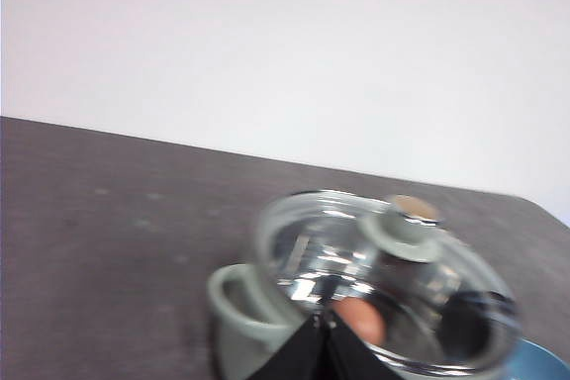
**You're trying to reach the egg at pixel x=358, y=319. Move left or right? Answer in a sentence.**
The egg at pixel x=358, y=319 is positioned to the gripper's right.

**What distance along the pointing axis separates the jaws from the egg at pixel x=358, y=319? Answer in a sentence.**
The egg at pixel x=358, y=319 lies ahead of the gripper tips, along the gripper axis, by 0.25 m.

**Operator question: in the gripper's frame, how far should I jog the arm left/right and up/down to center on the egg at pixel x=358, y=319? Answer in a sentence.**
To line the gripper up with the egg at pixel x=358, y=319 in its own frame, it should move 0.03 m right and 0.15 m down.

